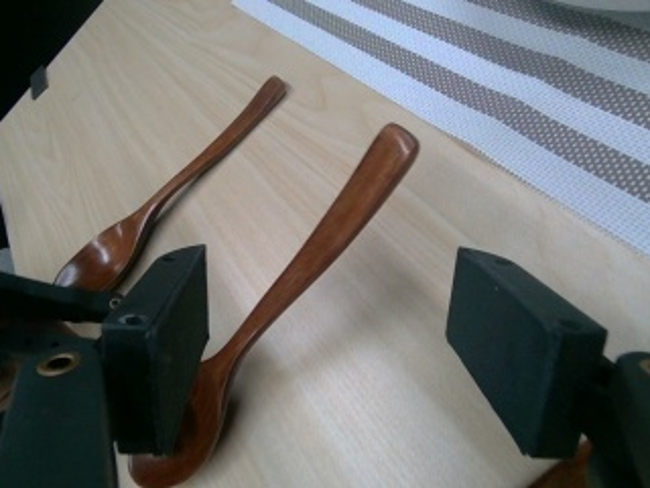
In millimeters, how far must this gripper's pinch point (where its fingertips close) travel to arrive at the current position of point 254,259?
109

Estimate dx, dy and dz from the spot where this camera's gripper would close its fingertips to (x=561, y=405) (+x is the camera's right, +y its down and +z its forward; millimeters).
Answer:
(38, 19, -40)

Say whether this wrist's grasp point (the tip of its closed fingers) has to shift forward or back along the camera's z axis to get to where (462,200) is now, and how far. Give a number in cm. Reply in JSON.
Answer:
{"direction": "forward", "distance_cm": 6.9}

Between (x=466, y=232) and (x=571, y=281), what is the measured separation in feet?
0.128

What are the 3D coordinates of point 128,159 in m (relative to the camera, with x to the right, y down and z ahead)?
(-0.138, -0.060, 0.300)

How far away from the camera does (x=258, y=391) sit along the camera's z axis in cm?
18.8

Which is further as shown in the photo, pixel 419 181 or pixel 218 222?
pixel 218 222

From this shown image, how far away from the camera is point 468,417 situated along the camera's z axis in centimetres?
15.1

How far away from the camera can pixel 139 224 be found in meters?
0.251

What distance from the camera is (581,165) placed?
16.7cm

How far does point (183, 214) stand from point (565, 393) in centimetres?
22.0

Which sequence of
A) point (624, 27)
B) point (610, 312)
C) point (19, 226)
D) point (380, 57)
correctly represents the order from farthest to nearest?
1. point (19, 226)
2. point (380, 57)
3. point (624, 27)
4. point (610, 312)

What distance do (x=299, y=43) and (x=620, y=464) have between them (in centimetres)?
25.6

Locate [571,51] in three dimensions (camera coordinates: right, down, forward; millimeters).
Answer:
(98, -77, 185)

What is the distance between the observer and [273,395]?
0.184 metres

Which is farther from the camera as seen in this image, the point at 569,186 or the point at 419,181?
the point at 419,181

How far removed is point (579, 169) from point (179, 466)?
0.624 ft

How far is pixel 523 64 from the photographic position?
0.192 meters

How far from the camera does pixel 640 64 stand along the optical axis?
0.564ft

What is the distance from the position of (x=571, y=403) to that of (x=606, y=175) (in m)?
0.117

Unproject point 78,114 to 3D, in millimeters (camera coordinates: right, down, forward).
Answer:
(-212, -111, 361)

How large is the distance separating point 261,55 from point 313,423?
220mm

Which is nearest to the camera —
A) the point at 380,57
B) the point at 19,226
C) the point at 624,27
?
the point at 624,27

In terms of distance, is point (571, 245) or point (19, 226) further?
point (19, 226)

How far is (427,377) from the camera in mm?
162

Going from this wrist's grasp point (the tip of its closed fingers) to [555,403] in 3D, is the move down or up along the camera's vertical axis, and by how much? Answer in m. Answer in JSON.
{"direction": "down", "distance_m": 0.019}

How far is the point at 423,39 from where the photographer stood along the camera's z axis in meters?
0.222
